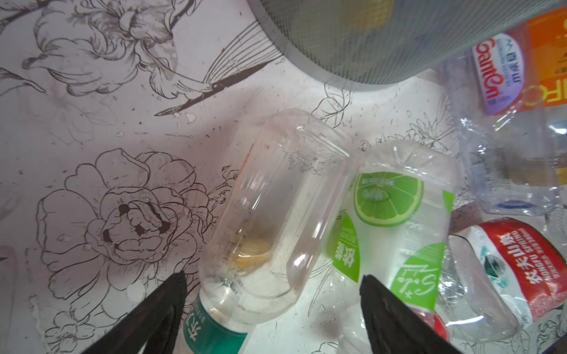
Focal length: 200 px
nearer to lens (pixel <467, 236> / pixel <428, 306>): pixel <428, 306>
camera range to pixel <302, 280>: 6.5 inches
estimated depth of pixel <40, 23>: 5.2 inches
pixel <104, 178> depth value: 5.3 inches
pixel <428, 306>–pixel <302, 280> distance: 3.3 inches
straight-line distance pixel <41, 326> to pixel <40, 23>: 7.2 inches
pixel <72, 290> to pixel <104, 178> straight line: 2.7 inches
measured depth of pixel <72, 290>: 5.0 inches
